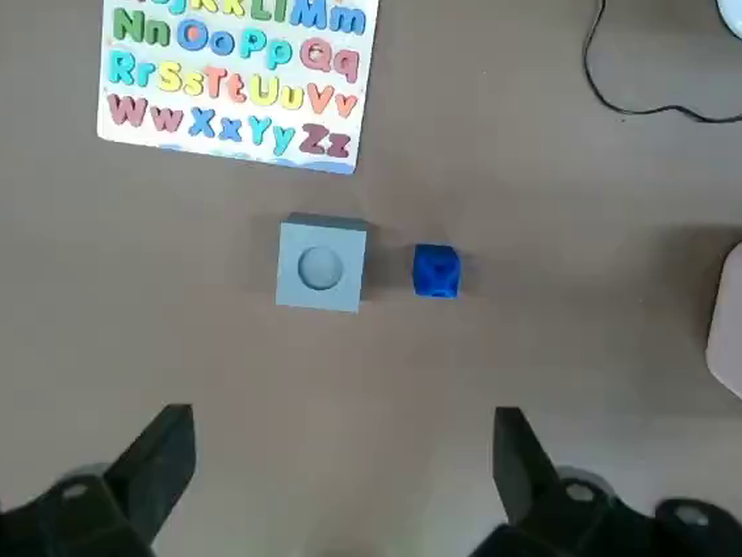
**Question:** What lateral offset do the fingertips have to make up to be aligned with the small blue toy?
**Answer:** Roughly 69 mm to the right for the small blue toy.

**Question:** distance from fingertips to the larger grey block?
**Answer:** 399 mm.

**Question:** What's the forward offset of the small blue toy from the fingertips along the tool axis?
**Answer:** Around 393 mm to go.

